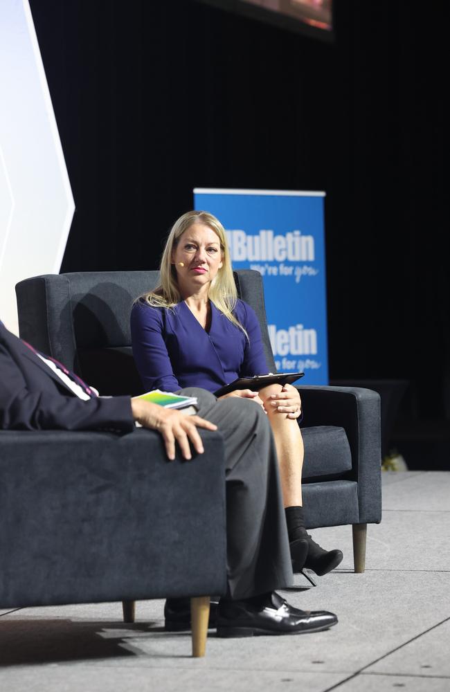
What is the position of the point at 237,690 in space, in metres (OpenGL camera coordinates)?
(0.02, -0.65, -4.20)

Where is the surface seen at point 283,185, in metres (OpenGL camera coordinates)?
(0.43, 1.16, -16.16)

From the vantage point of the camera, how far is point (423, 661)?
4561mm

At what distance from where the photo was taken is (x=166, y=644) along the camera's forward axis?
4.99m

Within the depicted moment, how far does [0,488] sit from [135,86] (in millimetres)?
8172

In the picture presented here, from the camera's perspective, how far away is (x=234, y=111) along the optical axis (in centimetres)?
1485

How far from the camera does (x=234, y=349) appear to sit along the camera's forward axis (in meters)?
6.82

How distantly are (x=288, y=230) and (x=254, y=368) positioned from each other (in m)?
4.27

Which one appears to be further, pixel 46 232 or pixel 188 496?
pixel 46 232

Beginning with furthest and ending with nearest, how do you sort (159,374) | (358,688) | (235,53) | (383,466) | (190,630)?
(235,53)
(383,466)
(159,374)
(190,630)
(358,688)

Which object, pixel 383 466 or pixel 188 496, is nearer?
pixel 188 496

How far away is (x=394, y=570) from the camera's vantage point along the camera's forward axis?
261 inches

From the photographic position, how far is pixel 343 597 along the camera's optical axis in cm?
594

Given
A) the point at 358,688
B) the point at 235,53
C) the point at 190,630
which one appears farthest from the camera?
the point at 235,53

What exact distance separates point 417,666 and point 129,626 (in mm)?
1102

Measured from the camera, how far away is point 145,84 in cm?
1248

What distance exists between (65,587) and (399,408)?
12700 millimetres

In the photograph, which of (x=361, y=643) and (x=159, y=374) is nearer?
(x=361, y=643)

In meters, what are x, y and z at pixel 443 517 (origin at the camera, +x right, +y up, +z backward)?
(0.84, -0.66, -8.59)

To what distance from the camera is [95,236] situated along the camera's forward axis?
1176 cm

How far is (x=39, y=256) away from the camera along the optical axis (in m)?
9.53

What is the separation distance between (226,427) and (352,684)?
2.58 feet

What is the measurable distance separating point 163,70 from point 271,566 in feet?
27.2
